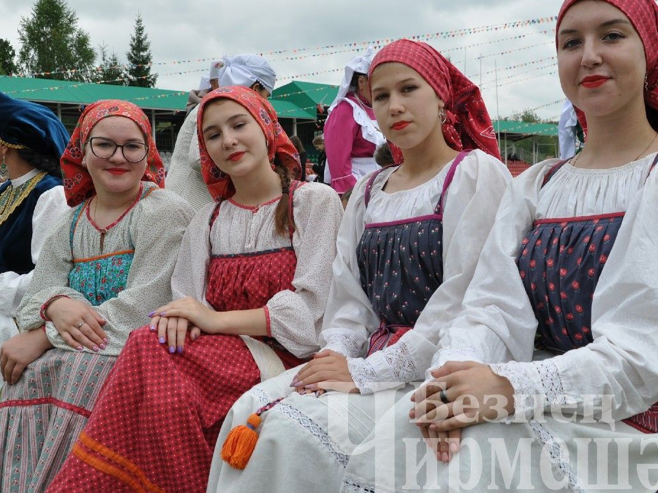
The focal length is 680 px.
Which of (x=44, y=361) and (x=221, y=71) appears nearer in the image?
(x=44, y=361)

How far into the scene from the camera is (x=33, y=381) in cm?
289

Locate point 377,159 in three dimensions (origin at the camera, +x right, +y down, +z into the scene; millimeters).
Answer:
(261, -473, 3669)

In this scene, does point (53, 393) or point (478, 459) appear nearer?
point (478, 459)

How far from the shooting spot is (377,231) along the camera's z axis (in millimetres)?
2475

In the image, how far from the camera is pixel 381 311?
246cm

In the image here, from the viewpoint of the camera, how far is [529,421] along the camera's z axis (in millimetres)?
1637

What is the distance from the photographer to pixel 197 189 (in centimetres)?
388

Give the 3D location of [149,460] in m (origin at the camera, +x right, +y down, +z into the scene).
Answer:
(-0.61, 0.72, 2.32)

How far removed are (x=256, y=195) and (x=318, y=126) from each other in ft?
28.9

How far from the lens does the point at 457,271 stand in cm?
220

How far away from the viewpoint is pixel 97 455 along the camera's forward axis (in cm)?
225

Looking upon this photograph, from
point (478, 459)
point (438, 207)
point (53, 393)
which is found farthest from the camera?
point (53, 393)

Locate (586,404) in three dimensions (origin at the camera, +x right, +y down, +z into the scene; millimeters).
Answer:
(611, 376, 1616)

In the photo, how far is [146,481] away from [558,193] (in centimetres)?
163

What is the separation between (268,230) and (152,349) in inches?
27.5

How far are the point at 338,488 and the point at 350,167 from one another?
304cm

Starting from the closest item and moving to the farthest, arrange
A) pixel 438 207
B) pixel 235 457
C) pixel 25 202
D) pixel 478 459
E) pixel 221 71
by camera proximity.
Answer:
pixel 478 459, pixel 235 457, pixel 438 207, pixel 25 202, pixel 221 71

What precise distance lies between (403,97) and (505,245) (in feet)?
2.34

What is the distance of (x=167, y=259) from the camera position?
2991mm

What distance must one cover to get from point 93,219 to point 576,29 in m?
2.23

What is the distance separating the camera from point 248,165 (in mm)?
2783
